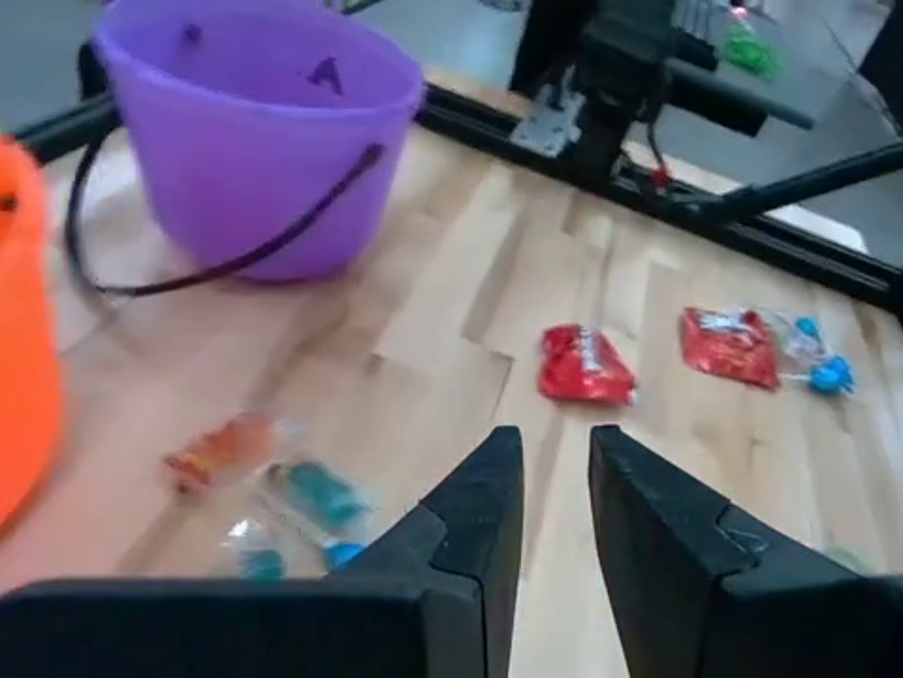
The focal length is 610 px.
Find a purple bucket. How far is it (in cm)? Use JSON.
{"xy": [260, 85], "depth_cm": 43.9}
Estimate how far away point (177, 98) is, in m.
0.29
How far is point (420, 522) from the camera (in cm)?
6.9
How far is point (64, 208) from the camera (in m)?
0.40
